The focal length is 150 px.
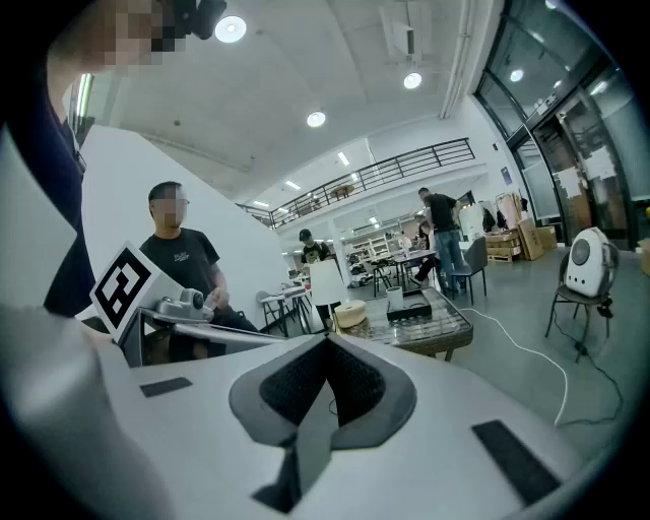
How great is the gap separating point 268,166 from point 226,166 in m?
1.634

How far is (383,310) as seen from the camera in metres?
0.873

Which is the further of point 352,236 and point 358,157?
point 358,157

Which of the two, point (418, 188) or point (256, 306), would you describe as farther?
point (418, 188)

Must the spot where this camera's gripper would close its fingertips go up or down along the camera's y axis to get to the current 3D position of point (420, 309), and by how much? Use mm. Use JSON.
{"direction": "down", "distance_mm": 189}

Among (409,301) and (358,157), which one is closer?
(409,301)

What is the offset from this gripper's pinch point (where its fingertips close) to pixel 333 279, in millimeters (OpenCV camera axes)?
(36, 30, 504)

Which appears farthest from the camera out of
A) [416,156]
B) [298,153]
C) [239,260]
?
[298,153]

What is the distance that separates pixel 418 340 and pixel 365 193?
4.584 m

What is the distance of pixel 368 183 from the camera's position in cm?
456.6

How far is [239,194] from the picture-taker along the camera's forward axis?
643.7 cm

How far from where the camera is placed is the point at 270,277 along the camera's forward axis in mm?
3207

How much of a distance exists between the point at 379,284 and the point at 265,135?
230.96 inches

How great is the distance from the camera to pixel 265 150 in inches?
183.83

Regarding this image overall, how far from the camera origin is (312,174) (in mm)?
6664

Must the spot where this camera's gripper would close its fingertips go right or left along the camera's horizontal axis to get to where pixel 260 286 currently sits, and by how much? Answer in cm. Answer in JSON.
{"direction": "left", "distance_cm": 125.3}

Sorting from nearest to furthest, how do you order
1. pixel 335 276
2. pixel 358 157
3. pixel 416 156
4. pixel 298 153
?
pixel 335 276
pixel 416 156
pixel 298 153
pixel 358 157

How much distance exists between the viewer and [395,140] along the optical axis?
4.154 m

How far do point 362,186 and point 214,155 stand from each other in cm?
541.7

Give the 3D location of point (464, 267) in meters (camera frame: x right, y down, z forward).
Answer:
(1.967, 0.120, 1.757)

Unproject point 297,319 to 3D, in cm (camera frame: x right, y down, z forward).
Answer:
(-62.3, 128.0, 311.2)

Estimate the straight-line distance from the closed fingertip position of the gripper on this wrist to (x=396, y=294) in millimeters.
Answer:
700

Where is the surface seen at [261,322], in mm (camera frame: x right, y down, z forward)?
(-1134, 1108, 2465)

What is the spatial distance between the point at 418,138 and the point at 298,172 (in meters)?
4.979

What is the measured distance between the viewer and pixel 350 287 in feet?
15.025

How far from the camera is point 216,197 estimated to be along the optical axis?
89.29 inches

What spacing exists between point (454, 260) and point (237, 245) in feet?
11.790
